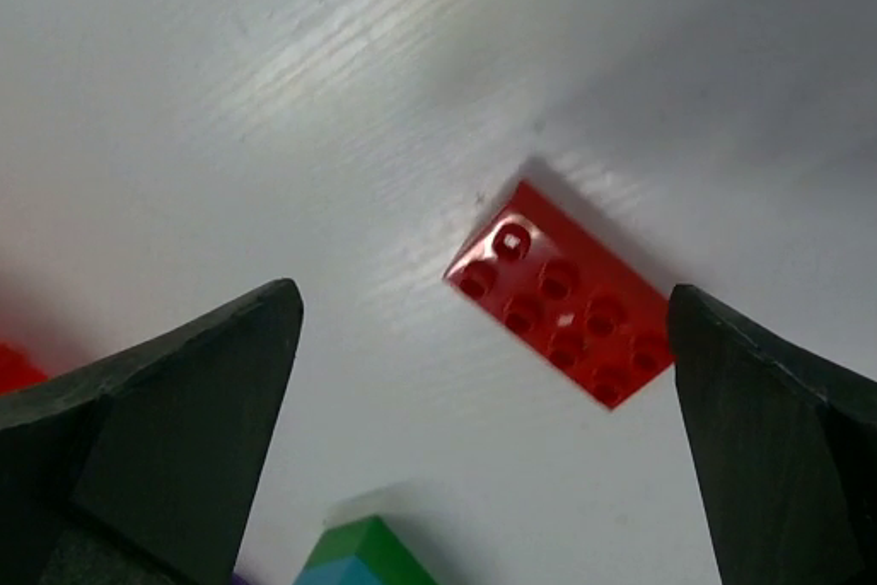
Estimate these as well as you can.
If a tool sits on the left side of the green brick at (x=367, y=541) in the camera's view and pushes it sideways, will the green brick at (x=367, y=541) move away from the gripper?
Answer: No
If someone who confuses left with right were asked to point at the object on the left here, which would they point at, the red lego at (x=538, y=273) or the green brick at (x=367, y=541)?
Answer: The red lego
